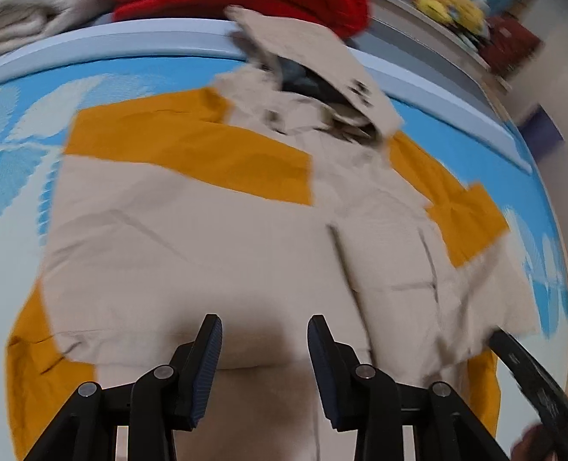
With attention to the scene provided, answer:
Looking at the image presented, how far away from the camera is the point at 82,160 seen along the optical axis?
212 mm

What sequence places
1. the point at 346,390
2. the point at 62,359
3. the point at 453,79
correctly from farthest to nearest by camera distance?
the point at 453,79 → the point at 62,359 → the point at 346,390

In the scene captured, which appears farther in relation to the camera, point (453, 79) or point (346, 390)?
point (453, 79)

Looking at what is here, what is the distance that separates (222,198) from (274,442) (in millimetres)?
232

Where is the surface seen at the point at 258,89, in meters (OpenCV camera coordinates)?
(-0.028, -0.169, 0.282)

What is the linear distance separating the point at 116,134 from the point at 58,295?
171mm

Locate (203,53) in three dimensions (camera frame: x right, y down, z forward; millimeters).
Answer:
(-130, -304, 360)

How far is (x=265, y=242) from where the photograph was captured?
0.802ft

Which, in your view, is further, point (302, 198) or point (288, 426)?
point (302, 198)

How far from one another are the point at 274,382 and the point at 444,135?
570 millimetres

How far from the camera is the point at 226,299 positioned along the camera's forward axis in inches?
8.41

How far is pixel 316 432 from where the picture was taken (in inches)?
7.21

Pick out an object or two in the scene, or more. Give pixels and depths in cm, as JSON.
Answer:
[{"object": "jacket", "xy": [190, 236], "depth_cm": 22.6}]

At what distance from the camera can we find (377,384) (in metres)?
0.06

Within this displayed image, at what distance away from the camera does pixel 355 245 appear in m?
0.24

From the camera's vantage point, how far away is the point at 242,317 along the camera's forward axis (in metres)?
0.21

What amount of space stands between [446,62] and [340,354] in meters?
1.32

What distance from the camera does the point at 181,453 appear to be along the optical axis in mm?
146
